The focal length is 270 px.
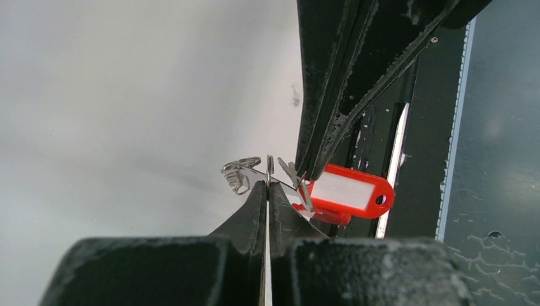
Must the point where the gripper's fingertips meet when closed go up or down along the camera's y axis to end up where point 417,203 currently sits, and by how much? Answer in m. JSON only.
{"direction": "down", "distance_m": 0.046}

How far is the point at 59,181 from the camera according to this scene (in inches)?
15.66

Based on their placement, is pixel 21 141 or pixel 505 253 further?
pixel 21 141

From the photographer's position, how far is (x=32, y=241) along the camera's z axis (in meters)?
0.380

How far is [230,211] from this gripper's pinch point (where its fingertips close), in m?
0.234

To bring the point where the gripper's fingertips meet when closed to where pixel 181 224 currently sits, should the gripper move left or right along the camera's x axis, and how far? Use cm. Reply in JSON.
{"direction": "left", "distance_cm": 12.1}

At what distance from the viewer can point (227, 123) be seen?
15.67 inches

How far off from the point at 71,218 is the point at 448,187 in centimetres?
51.4

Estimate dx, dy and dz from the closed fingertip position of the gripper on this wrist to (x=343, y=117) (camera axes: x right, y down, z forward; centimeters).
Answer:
(2.5, -3.0, -5.9)

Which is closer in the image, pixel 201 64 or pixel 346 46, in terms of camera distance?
pixel 346 46

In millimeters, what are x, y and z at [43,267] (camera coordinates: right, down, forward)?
(-311, 155, 371)

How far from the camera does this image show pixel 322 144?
10.2 cm

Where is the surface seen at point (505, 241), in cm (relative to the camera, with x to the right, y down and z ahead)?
(28.4, 10.7, 32.9)

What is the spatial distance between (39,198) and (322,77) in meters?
0.477

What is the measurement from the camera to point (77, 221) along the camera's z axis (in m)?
0.382

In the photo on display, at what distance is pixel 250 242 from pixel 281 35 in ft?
1.346

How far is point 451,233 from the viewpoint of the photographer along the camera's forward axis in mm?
336

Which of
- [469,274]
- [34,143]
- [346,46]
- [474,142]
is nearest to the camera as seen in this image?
[346,46]

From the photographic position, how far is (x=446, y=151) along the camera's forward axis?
0.360 m

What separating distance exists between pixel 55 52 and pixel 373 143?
20.72 inches

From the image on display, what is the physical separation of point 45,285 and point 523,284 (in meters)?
0.600

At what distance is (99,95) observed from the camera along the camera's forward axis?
1.395 ft

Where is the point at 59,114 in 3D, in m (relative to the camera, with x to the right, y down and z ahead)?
(-0.331, -0.062, 0.423)

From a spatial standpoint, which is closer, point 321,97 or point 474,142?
point 321,97

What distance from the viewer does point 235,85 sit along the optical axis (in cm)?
41.1

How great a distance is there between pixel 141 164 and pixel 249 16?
28.3 centimetres

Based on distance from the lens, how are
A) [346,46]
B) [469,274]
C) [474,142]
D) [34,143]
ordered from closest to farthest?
[346,46]
[469,274]
[474,142]
[34,143]
